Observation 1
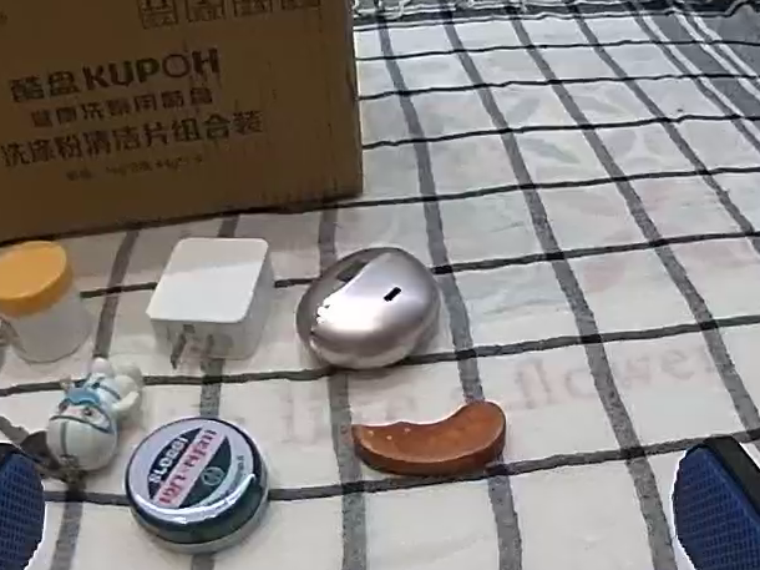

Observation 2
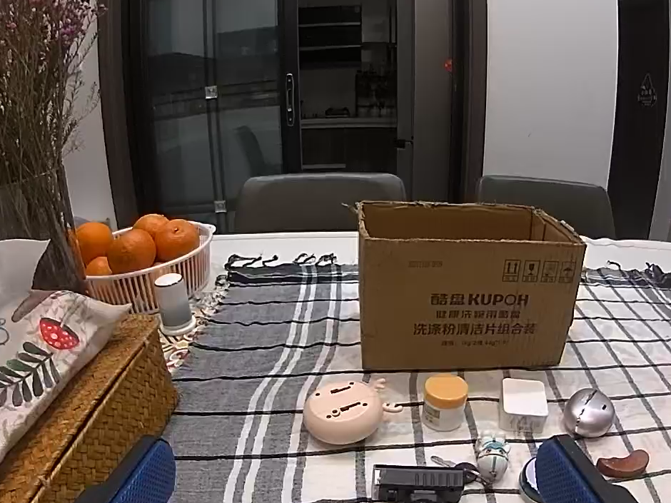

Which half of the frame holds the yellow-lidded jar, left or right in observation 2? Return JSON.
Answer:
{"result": "right"}
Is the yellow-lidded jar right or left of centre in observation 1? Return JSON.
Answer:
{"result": "left"}
